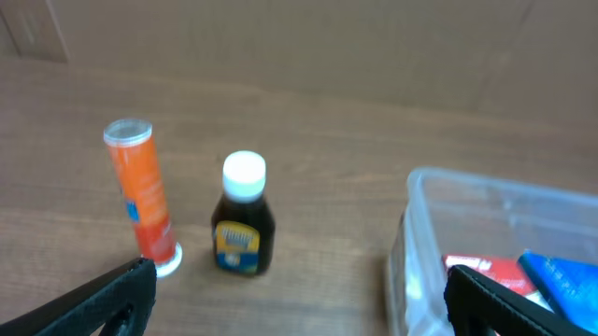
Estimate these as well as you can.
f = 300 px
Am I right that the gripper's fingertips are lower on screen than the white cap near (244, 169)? Yes.
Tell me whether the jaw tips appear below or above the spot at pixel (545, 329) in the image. Above.
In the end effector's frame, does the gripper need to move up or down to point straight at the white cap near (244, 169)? Down.
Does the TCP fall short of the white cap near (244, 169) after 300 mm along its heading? No.
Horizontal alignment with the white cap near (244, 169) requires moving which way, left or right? Left.
